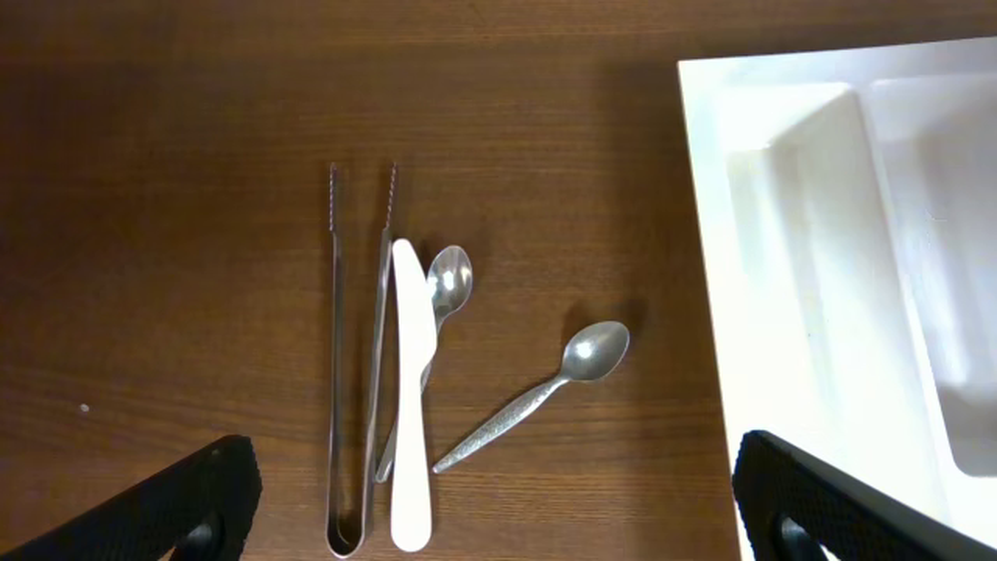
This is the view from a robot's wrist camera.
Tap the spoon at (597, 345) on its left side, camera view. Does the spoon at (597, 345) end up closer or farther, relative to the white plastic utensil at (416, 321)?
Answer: Farther
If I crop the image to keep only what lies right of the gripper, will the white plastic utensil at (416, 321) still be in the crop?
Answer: No
